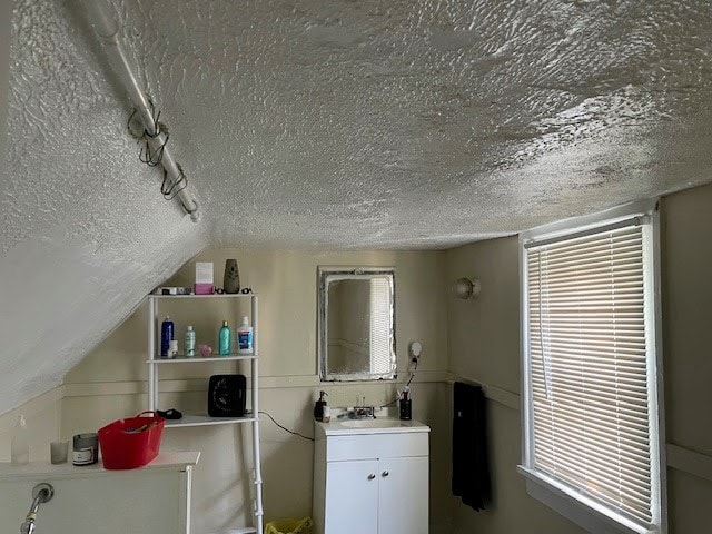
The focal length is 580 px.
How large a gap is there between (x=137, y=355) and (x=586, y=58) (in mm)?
3344

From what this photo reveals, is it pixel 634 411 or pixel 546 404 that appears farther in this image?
pixel 546 404

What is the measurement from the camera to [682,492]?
203 centimetres

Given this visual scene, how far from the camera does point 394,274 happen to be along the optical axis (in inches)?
163

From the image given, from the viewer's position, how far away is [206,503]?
3738 millimetres

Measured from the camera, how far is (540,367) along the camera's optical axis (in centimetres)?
293

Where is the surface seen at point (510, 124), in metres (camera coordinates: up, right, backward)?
(0.29, 0.32, -1.20)

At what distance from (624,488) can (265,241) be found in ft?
7.06

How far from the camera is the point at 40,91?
70 centimetres

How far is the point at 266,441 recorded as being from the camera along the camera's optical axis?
3855 millimetres

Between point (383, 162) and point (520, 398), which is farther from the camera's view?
point (520, 398)

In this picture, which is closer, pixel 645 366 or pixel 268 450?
pixel 645 366

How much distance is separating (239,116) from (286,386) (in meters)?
3.03

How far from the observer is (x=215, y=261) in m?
3.80

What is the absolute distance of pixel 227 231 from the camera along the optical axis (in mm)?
2836

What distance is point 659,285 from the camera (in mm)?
2115

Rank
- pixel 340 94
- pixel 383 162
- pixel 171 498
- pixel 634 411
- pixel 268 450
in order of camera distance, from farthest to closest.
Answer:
pixel 268 450
pixel 634 411
pixel 171 498
pixel 383 162
pixel 340 94

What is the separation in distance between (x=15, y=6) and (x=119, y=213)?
798 millimetres

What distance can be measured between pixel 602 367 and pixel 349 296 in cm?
195

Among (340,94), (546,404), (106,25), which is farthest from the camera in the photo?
(546,404)

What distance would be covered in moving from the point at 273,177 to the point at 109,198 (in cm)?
51

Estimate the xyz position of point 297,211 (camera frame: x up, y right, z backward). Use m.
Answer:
(0.21, -0.22, -2.24)

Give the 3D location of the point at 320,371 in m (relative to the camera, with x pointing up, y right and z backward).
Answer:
(-0.70, -0.24, -3.96)
